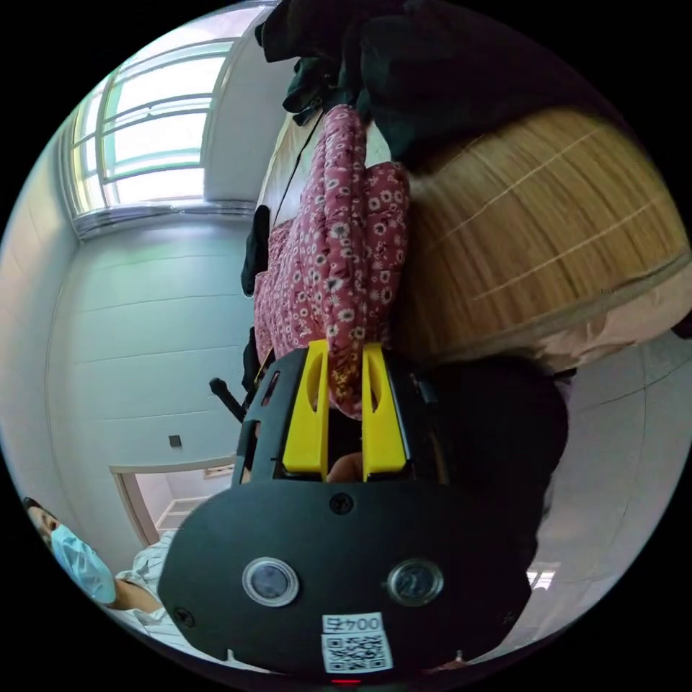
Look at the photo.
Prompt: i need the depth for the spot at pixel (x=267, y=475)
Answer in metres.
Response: approximately 0.057 metres

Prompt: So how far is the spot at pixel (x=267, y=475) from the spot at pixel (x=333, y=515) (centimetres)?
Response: approximately 2.7 centimetres

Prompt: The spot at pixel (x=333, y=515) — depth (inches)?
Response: approximately 1.7 inches

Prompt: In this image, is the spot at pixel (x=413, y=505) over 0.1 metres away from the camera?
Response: no

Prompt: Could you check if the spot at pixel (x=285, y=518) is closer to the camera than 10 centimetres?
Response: yes

